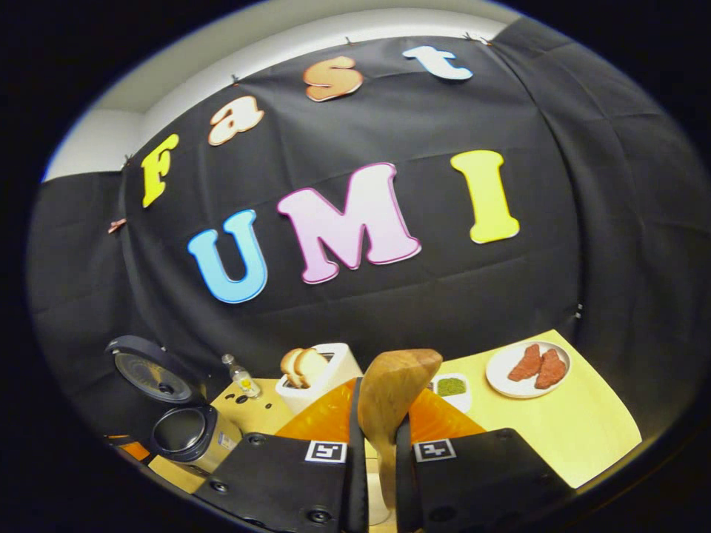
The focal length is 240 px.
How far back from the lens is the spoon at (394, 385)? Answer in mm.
About 77 mm
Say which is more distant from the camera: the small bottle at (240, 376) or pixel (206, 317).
Pixel (206, 317)
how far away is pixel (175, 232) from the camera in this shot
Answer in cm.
About 72.2 cm
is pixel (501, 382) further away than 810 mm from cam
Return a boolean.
False
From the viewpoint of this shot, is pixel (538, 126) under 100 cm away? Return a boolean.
True
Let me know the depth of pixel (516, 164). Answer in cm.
About 53.9 cm
